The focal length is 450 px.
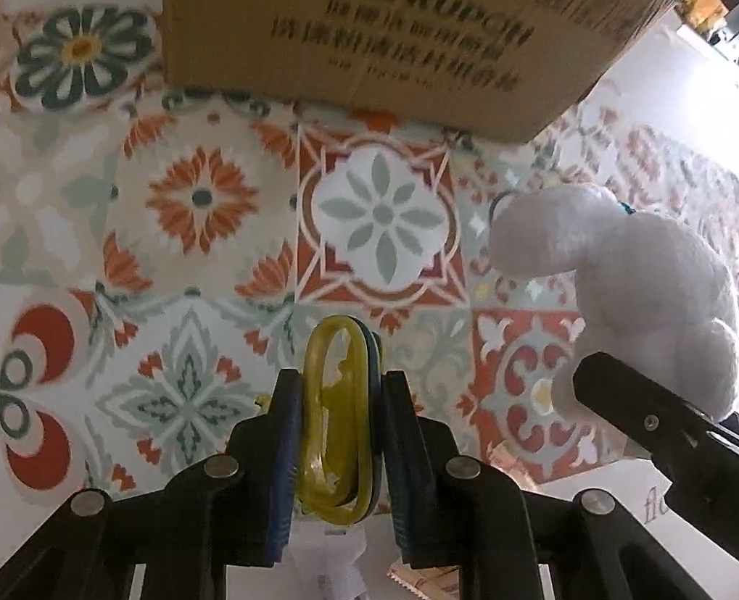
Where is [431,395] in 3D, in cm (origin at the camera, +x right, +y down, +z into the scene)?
(3.0, 4.6, 21.2)

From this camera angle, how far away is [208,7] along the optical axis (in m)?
0.153

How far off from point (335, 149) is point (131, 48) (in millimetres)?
141

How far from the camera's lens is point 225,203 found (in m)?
0.202

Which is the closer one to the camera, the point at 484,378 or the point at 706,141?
the point at 484,378

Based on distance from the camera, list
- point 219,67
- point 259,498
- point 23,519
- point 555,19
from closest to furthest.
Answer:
point 259,498 < point 23,519 < point 555,19 < point 219,67

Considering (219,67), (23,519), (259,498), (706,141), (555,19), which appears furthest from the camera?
(706,141)

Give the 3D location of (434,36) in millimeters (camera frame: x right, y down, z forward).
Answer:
(32, -122, 180)

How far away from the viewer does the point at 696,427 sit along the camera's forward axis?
91 mm

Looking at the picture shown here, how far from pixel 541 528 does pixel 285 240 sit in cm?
17.0

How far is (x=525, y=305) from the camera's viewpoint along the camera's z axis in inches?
9.65

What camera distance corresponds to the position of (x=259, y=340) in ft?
0.628

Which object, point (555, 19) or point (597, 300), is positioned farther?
point (555, 19)

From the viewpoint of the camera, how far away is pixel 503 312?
0.783 feet

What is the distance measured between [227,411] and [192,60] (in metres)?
0.167

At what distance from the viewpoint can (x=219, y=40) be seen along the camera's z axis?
0.570 feet

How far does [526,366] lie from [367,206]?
12.3 centimetres

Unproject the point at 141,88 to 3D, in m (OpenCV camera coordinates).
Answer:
(-0.124, -0.115, 0.201)

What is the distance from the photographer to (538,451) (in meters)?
0.224

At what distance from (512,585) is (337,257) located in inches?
7.03

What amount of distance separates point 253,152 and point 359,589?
0.703ft

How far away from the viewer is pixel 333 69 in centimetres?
20.2

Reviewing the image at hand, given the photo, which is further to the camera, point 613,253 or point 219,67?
point 219,67
